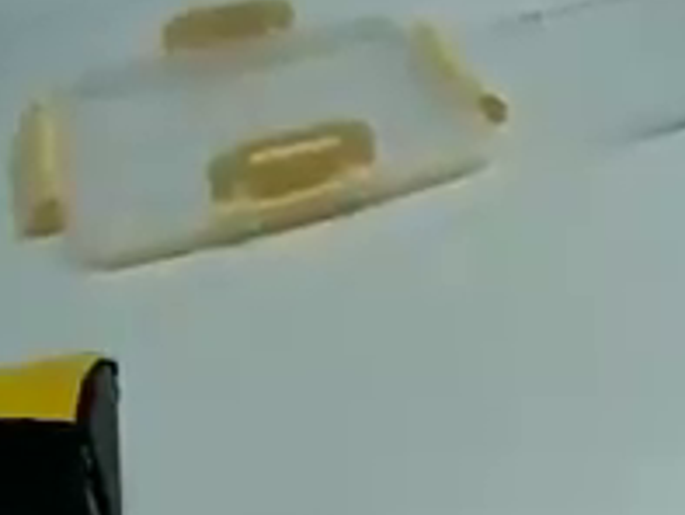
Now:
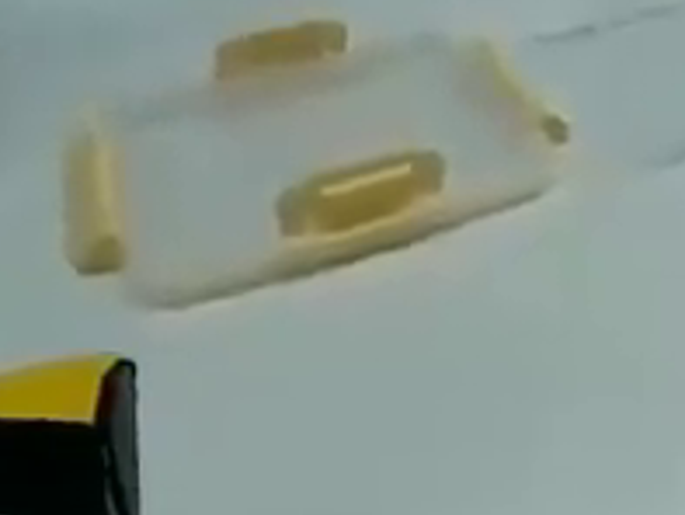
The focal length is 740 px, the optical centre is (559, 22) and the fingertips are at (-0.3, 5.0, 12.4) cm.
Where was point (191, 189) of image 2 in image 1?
[132, 157]
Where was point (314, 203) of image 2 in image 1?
[244, 170]
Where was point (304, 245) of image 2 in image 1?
[236, 211]
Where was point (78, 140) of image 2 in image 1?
[27, 111]
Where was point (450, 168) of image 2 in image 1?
[379, 141]
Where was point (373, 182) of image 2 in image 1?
[302, 151]
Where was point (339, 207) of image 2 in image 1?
[268, 174]
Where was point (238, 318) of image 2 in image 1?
[176, 281]
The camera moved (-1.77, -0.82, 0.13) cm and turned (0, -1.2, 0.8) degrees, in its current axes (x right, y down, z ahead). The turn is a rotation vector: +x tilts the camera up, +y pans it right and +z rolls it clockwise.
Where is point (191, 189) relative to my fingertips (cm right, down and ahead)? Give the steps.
Same point in image 1: (132, 157)
Lens distortion: too large to triangulate
Estimated depth ~ 25.5 cm
Right of the camera ~ -14.2 cm
Down from the camera ~ 6.4 cm
Offset = (right, down, depth) - fingertips = (-14.2, 6.4, 25.5) - (-0.3, 5.0, 12.4) = (-13.9, 1.4, 13.1) cm
Between the fingers? no
